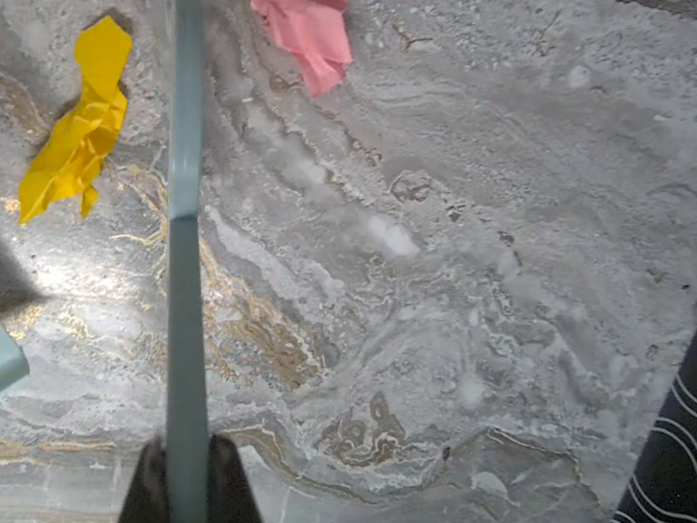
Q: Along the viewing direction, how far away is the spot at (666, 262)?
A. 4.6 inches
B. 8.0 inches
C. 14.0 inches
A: C. 14.0 inches
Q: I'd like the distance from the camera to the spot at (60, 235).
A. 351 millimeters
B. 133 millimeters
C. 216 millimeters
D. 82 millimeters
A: C. 216 millimeters
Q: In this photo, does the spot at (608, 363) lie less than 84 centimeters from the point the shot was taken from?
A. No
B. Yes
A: B. Yes
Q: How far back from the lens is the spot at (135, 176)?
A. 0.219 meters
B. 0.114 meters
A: A. 0.219 meters
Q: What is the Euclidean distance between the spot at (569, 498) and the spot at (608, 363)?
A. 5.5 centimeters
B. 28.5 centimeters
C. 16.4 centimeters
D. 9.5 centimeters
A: D. 9.5 centimeters
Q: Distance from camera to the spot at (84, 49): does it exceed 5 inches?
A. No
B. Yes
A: B. Yes
